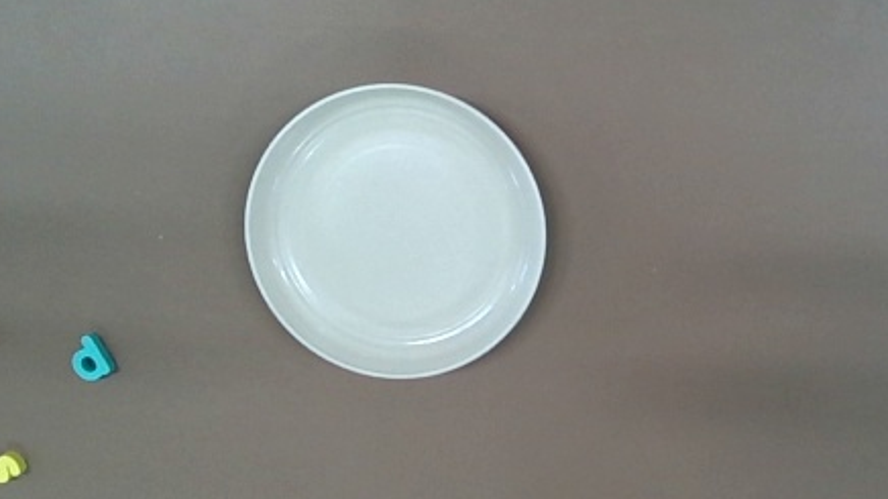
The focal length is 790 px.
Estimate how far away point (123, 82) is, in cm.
52.5
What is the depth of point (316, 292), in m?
0.553
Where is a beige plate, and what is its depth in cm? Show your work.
Position in the image: (396, 229)
Opposite edges: (245, 232), (546, 232)
Size in pixels = 546 - 245 = 301 px
Actual size ≈ 20.1 cm
Depth = focal length × actual size / size in pixels = 790 × 20.1 / 301 = 52.8 cm
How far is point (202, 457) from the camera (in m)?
0.592
